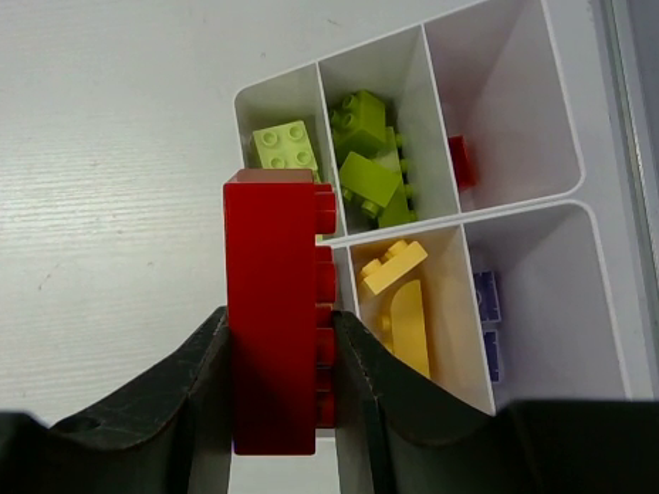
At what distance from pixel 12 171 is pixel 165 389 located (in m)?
0.336

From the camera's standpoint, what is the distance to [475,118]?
344 millimetres

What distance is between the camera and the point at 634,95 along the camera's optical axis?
40.4 centimetres

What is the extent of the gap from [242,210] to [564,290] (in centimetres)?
19.6

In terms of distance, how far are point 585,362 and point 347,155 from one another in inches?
6.42

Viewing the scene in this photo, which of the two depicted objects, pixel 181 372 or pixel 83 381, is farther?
pixel 83 381

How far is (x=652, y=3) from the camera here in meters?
0.398

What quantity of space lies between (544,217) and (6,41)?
0.362 m

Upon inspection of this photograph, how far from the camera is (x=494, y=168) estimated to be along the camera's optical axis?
32.7 cm

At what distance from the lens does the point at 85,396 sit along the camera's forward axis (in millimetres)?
344

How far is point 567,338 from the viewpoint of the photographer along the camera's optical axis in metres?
0.265

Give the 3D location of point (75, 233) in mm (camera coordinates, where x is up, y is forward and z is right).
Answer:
(9, 355, -167)

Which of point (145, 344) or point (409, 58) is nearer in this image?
point (409, 58)

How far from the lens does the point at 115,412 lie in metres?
0.078

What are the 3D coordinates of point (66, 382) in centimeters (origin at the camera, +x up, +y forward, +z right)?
(-8.7, 34.4, -16.8)

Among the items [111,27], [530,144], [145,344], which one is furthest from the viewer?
[111,27]

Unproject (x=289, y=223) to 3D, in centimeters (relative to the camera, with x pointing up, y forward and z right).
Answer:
(0.5, 11.6, -0.9)

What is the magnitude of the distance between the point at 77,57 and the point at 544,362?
1.138 feet

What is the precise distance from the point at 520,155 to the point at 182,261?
0.210 metres

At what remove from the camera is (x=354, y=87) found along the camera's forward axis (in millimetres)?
320

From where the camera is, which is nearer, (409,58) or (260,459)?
(409,58)

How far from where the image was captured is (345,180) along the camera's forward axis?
300mm

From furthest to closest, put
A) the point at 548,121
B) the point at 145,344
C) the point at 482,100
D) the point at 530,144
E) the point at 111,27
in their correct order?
the point at 111,27 → the point at 145,344 → the point at 482,100 → the point at 530,144 → the point at 548,121
